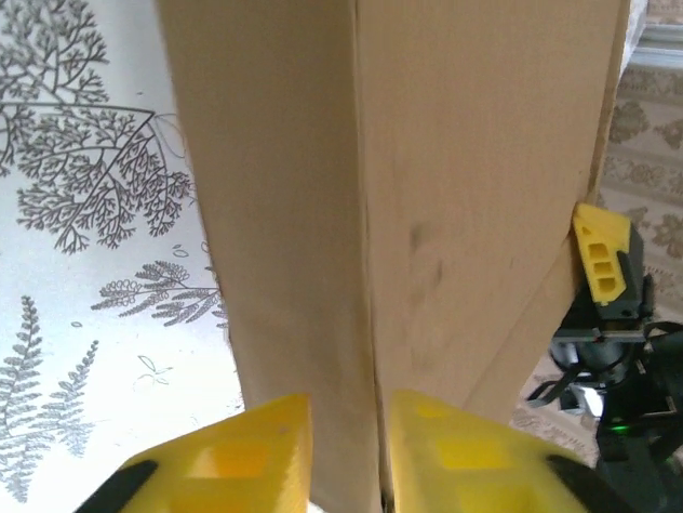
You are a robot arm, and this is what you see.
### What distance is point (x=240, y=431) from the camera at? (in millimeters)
Its depth is about 73 mm.

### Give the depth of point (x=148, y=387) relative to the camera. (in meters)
Depth: 0.164 m.

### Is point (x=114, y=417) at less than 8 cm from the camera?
Nope.

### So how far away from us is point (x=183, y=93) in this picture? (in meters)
Depth: 0.121 m.

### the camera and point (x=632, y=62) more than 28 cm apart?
Yep.

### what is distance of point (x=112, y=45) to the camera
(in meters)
I'd estimate 0.111 m.

